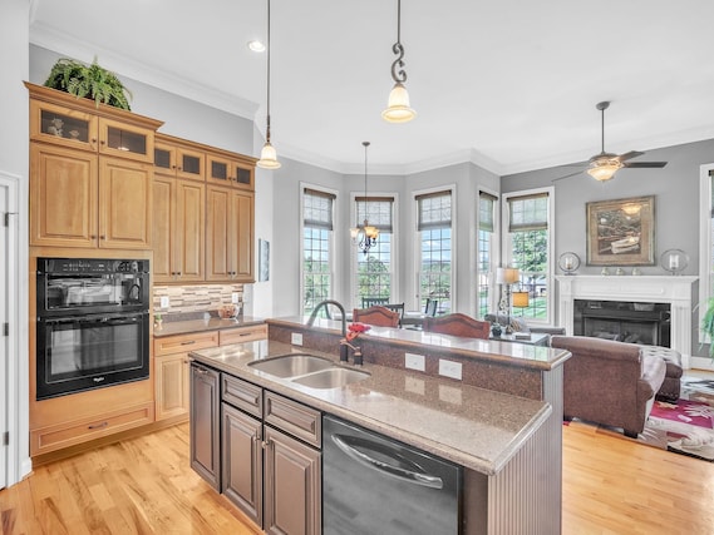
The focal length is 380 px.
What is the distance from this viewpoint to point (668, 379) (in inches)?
162

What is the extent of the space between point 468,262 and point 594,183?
2.49 metres

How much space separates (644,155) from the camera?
577 cm

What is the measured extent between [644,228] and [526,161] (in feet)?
7.37

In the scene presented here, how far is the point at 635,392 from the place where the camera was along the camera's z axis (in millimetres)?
3195

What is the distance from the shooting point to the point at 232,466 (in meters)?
2.23

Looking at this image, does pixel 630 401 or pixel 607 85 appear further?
pixel 607 85

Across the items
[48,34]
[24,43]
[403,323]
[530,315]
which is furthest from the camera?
[530,315]

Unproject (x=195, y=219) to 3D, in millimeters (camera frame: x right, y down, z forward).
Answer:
(-1672, -494, 4000)

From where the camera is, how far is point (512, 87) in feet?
13.9

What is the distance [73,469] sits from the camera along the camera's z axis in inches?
114

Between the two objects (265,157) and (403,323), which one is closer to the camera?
(265,157)

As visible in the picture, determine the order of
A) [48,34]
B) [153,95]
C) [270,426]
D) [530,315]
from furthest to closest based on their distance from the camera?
[530,315], [153,95], [48,34], [270,426]

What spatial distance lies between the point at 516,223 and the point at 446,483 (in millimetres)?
6824

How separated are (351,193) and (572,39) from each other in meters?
4.46

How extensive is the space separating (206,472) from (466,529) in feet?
6.03

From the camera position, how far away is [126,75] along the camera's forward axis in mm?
3784

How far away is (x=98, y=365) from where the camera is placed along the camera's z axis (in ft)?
10.3

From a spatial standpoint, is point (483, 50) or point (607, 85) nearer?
point (483, 50)

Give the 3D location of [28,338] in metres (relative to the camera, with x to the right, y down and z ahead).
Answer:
(-2.35, 0.51, 2.80)

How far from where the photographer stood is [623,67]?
3771mm

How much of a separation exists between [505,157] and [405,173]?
1.82 metres

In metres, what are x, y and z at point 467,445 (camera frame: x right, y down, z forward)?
(0.35, 0.57, 1.20)
